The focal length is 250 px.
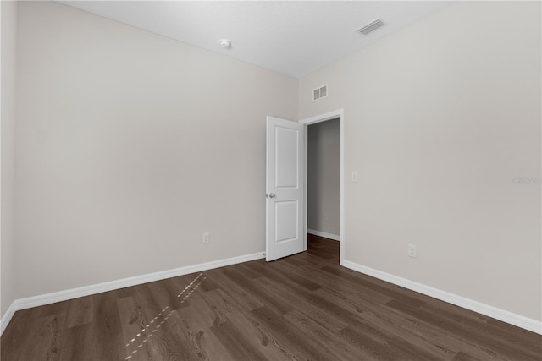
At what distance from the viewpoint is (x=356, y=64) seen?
10.8ft

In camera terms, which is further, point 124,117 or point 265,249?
point 265,249

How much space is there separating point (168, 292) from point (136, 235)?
0.73 m

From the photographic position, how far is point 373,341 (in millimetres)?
1822

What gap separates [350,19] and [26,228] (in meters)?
3.74

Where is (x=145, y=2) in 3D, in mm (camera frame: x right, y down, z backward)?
(-1207, -1714, -2414)

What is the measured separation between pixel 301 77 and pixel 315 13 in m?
1.60

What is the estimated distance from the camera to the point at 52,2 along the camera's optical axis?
7.85ft

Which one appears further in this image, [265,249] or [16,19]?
[265,249]

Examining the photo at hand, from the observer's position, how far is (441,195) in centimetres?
249

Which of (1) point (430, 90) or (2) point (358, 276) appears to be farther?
(2) point (358, 276)

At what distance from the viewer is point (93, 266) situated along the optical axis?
256cm

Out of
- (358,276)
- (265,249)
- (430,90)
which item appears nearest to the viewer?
(430,90)

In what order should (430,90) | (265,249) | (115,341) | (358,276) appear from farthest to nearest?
(265,249), (358,276), (430,90), (115,341)

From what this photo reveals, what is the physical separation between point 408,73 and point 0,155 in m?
3.80

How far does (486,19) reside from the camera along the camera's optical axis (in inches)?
86.7

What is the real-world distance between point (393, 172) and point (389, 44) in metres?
1.50

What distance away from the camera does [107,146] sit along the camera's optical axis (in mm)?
2635

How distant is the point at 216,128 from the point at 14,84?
75.2 inches

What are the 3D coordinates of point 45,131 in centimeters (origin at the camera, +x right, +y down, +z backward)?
(-211, -46, -235)

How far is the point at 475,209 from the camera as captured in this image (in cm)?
227

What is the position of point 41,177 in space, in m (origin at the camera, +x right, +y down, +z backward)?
(-2.13, -0.02, -2.33)

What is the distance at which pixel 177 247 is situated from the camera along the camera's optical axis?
120 inches
